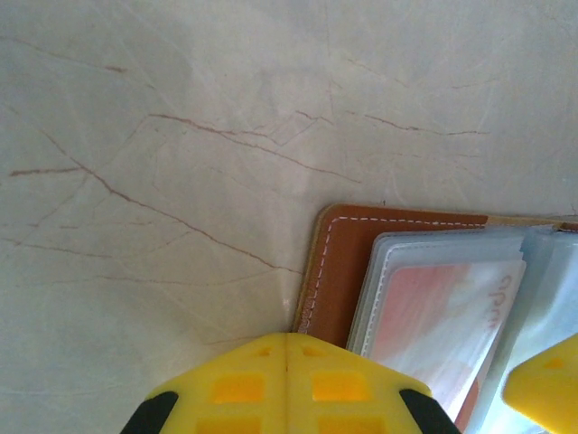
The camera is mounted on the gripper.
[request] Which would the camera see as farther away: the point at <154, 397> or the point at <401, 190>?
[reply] The point at <401, 190>
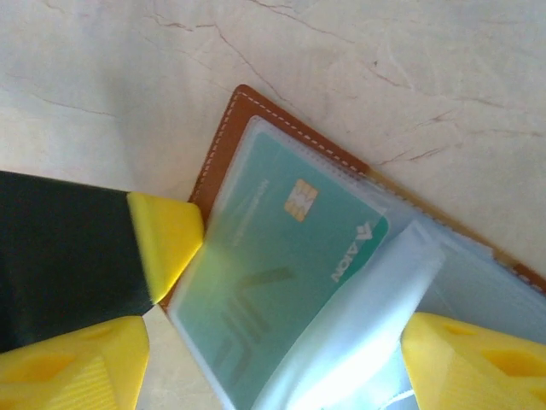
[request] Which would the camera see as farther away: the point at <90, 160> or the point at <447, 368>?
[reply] The point at <90, 160>
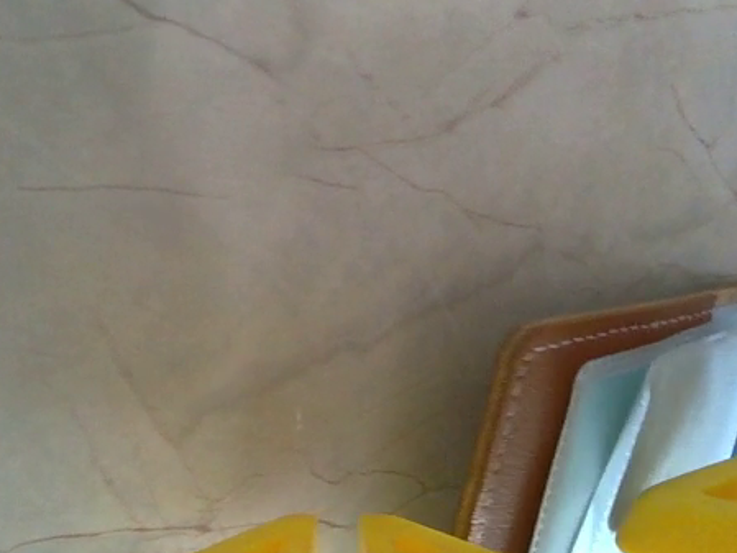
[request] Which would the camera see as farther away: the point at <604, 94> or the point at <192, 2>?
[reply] The point at <604, 94>
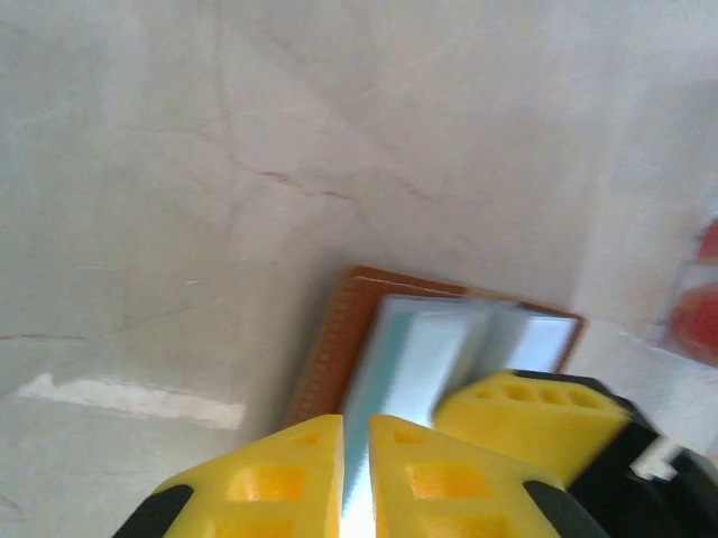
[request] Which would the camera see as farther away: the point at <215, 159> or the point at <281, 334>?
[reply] The point at <281, 334>
